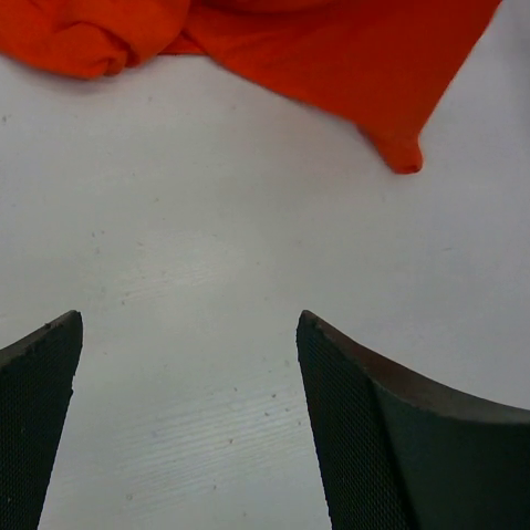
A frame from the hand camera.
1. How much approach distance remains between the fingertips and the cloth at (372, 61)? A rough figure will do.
approximately 0.30m
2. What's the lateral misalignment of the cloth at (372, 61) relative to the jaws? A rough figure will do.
right: 0.15m
